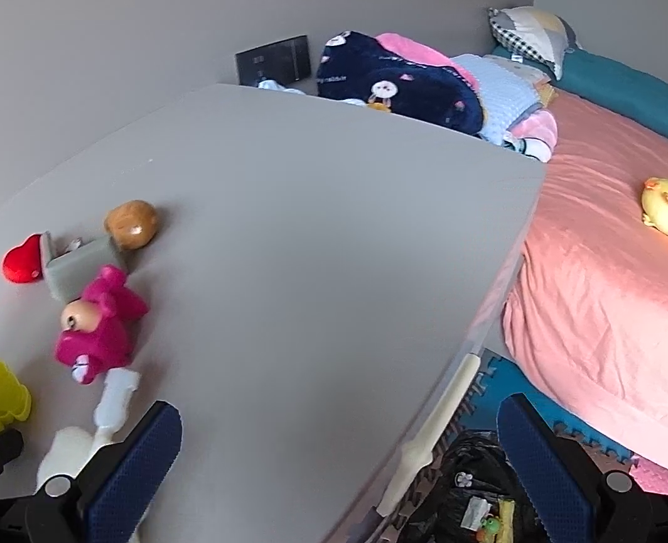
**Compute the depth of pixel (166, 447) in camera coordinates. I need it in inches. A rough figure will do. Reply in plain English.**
Measured from the camera, pixel (166, 447) is 4 inches away.

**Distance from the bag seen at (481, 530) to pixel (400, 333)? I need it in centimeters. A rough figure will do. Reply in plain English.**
The bag seen at (481, 530) lies at a distance from pixel (400, 333) of about 76 centimeters.

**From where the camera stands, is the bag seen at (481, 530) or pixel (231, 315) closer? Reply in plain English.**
In this photo, of the bag seen at (481, 530) and pixel (231, 315), the one closer to the camera is pixel (231, 315).

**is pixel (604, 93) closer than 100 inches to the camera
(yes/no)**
Yes

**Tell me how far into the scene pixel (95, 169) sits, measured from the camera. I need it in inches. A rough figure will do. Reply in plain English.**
From where the picture was taken, pixel (95, 169) is about 14 inches away.

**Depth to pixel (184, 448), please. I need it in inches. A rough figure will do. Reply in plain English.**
In this image, the depth of pixel (184, 448) is roughly 6 inches.

